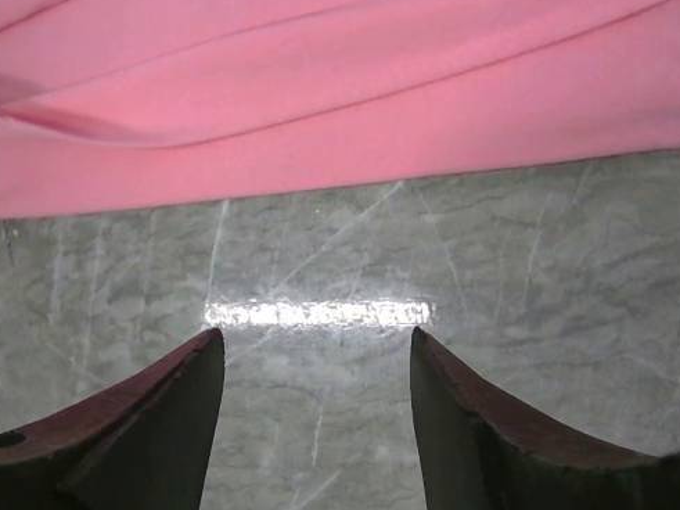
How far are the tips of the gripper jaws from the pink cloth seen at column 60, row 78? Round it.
9in
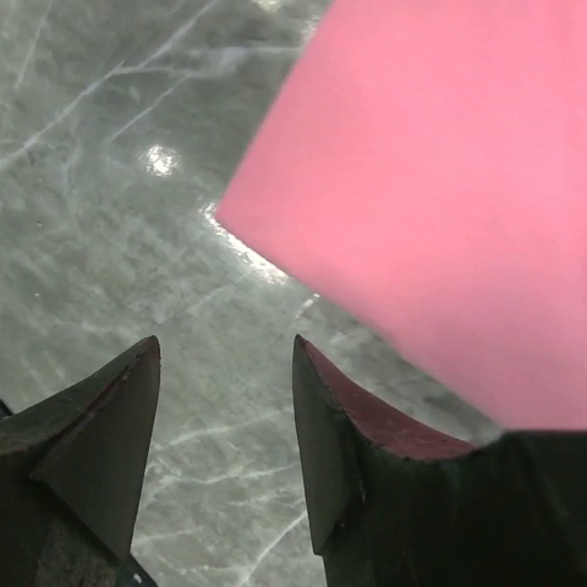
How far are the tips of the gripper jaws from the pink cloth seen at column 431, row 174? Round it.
5in
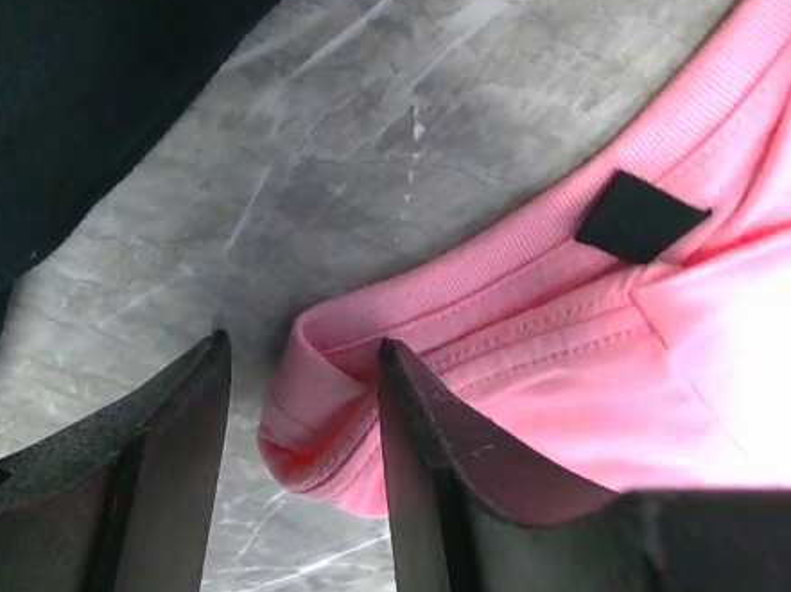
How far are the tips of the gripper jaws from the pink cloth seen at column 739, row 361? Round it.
4in
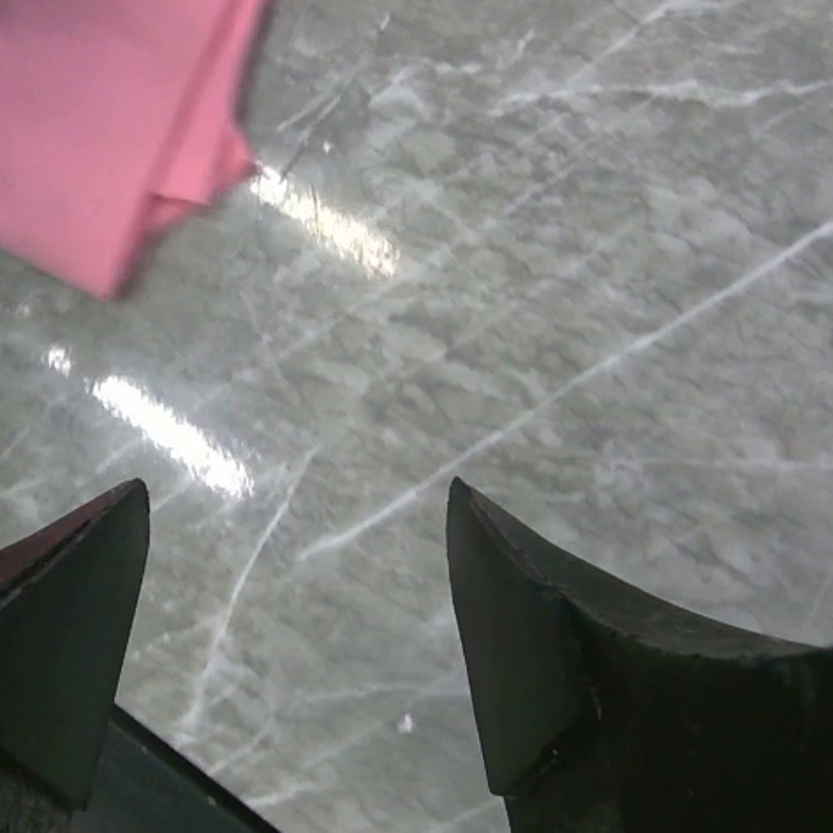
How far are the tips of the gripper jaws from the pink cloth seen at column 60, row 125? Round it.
9in
